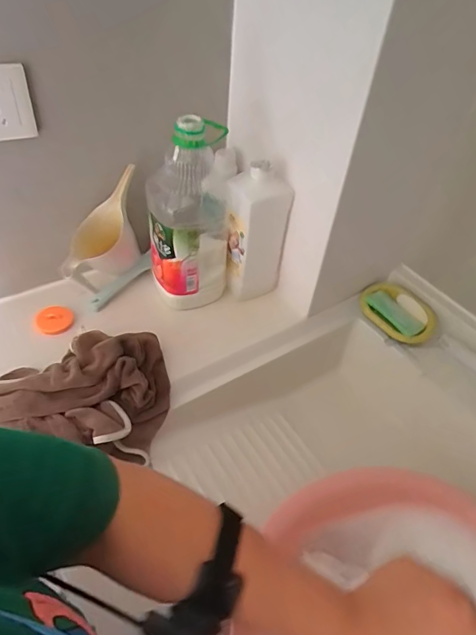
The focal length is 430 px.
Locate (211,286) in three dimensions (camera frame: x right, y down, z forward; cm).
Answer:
(-4.4, -5.2, 71.1)

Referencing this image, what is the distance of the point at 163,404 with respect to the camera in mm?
591

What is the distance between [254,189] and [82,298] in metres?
0.341

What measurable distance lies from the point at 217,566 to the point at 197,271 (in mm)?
419

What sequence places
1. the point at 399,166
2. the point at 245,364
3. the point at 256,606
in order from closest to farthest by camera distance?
the point at 256,606 < the point at 399,166 < the point at 245,364

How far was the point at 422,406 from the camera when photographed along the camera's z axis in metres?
0.690

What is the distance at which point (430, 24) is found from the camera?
0.471 meters

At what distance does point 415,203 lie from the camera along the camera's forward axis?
2.103ft

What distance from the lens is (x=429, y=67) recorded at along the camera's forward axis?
510 mm

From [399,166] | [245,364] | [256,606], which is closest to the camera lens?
[256,606]

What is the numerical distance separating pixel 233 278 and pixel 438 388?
375 millimetres

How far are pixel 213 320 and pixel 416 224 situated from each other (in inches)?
13.98

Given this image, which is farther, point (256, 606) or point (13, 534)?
point (256, 606)

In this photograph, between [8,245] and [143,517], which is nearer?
[143,517]

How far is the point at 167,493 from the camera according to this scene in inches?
13.88

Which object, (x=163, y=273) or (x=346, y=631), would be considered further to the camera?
(x=163, y=273)

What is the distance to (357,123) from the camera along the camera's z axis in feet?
1.649

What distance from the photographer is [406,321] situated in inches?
28.75

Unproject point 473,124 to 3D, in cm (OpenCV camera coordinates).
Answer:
(32.8, -26.9, 59.7)

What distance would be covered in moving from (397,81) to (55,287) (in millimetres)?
575

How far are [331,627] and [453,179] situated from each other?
595mm

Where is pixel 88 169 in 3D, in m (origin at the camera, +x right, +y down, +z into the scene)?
(-0.211, -0.209, 0.604)

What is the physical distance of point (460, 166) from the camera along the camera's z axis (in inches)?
24.72
